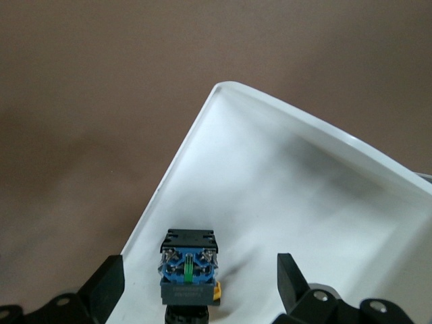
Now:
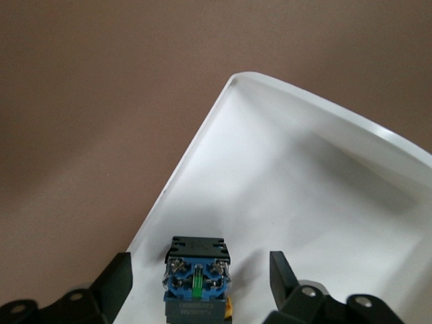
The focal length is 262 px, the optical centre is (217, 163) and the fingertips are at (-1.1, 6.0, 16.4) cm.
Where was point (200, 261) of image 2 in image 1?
[191, 250]
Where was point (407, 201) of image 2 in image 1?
[383, 194]
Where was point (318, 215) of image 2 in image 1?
[300, 209]
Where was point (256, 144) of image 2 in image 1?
[241, 146]
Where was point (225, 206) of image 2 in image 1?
[214, 202]
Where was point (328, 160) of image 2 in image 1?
[310, 160]
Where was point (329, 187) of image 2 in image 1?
[311, 184]
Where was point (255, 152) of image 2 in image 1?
[241, 153]
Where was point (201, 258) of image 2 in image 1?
[191, 248]
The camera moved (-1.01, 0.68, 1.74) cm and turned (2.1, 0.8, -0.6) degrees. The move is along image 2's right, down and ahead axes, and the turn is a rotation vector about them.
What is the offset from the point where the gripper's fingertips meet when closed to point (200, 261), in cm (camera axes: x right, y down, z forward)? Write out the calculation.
Same point in image 1: (191, 250)
Lens distortion: small
Corrected for the turn = (191, 250) rotated by (-2.1, -0.8, 0.6) degrees = (186, 261)
Disparity in x = 186 - 200 = -14 px
Pixels from centre = 186 - 217 = -31 px
Depth = (focal length × move right - pixels from centre × move ahead) / disparity = (262 × (-1.01) - (-31) × 1.74) / (-14) = (-264.62 - (-53.94)) / (-14) = -210.68 / (-14) = 15.0 cm
Right of the camera = (x - centre x) × depth / focal length = (200 - 217) × 15.0 / 262 = -1.0 cm
Down from the camera = (y - centre y) × depth / focal length = (261 - 163) × 15.0 / 262 = 5.6 cm
Offset = (right, down, depth) - fingertips = (-1.0, 5.6, 15.0) - (-1.1, 6.0, 16.4) = (0.1, -0.4, -1.4) cm
Between the fingers? yes
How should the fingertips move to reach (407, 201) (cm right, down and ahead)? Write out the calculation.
Same point in image 1: (383, 194)
Lens distortion: small
Corrected for the turn = (383, 194) rotated by (-2.1, -0.8, 0.6) degrees = (378, 205)
Disparity in x = 378 - 407 = -29 px
Pixels from centre = 378 - 217 = 161 px
Depth = (focal length × move right - pixels from centre × move ahead) / disparity = (262 × (-1.01) - 161 × 1.74) / (-29) = (-264.62 - 280.14) / (-29) = -544.76 / (-29) = 18.8 cm
Right of the camera ≈ 13.8 cm
Down from the camera ≈ 2.8 cm
Offset = (right, down, depth) - fingertips = (13.8, 2.8, 18.8) - (-1.1, 6.0, 16.4) = (14.9, -3.2, 2.4) cm
Between the fingers? no
